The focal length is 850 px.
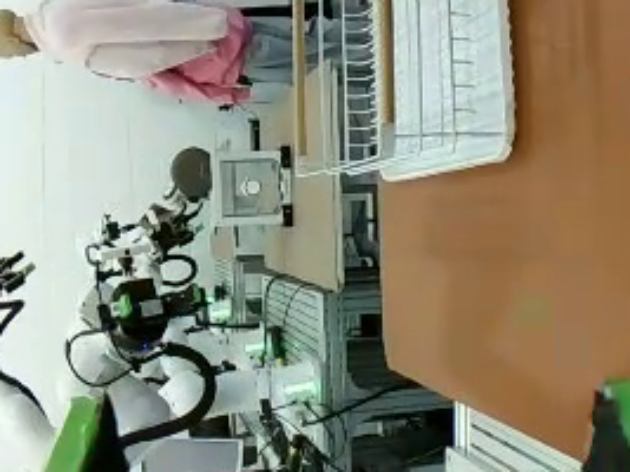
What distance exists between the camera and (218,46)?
112.99 inches

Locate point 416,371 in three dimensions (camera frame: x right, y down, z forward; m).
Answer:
(0.140, 0.190, 1.181)

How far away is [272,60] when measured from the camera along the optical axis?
3.020m

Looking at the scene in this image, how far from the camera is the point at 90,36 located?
8.863 feet

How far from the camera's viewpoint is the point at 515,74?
0.847 meters

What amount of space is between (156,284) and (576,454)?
0.666 metres

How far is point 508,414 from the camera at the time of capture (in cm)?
88.3

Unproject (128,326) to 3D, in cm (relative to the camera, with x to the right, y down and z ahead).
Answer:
(-26.1, 12.7, 117.2)

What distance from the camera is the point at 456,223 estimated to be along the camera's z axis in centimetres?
103.7

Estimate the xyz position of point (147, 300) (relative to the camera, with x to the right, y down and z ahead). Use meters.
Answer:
(-0.234, 0.091, 1.179)

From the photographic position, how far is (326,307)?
2.183 metres

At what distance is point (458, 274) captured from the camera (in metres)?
1.026

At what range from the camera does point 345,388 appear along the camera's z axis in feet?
7.180

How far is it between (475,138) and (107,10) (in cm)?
209.4
